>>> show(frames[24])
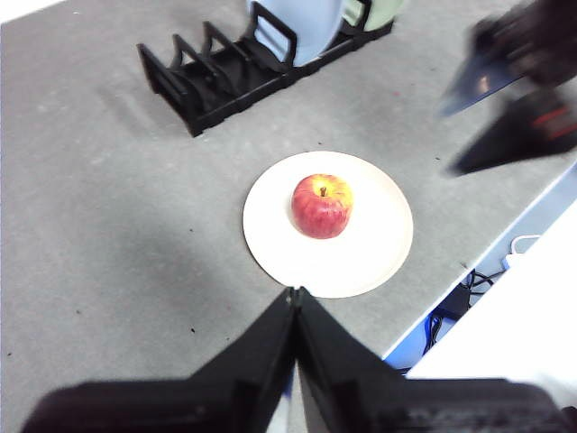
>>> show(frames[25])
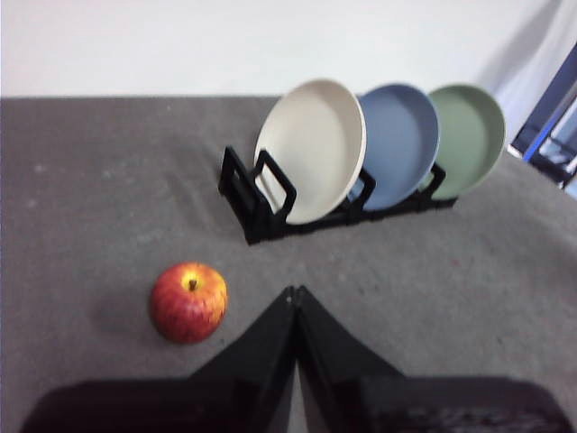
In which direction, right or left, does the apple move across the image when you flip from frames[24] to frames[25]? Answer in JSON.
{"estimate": "left"}
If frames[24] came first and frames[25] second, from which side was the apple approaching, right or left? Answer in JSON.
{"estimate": "right"}
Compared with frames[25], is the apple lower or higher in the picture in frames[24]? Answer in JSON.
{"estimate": "higher"}
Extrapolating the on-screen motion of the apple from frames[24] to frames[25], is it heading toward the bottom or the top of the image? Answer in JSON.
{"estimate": "the bottom"}
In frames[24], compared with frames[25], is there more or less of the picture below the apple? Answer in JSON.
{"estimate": "more"}
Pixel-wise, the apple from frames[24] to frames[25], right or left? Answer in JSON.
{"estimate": "left"}
